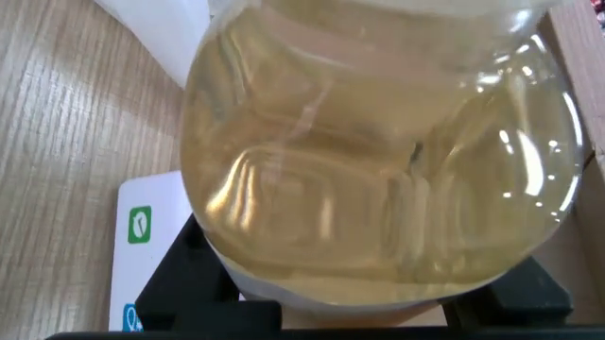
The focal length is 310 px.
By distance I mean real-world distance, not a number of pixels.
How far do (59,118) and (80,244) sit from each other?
0.062 meters

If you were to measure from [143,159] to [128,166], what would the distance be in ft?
0.035

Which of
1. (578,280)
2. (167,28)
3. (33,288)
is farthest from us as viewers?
(578,280)

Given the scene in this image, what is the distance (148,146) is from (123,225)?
2.13 inches

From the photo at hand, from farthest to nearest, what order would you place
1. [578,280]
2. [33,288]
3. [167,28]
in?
[578,280]
[167,28]
[33,288]

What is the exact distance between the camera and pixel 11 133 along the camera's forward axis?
0.131 meters

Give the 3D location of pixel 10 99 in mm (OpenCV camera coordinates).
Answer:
(-128, -31, 133)

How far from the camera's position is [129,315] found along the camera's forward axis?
0.449 feet

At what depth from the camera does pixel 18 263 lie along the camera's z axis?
12.5 cm

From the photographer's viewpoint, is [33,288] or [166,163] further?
[166,163]

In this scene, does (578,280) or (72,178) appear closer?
(72,178)

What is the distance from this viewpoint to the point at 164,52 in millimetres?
170

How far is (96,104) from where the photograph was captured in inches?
6.43

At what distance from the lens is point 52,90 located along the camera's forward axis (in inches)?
5.77

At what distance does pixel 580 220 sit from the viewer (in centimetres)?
23.6

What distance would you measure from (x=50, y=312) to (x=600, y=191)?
338 millimetres

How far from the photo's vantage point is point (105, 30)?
0.174 metres

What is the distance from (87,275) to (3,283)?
2.9 cm

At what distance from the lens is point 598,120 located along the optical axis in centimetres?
22.3

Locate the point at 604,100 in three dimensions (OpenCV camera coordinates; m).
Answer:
(0.217, -0.049, 0.219)

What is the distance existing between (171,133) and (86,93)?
0.052 metres

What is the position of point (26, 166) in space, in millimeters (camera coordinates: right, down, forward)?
(-121, -1, 133)

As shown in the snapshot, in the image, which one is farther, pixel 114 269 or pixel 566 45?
pixel 566 45
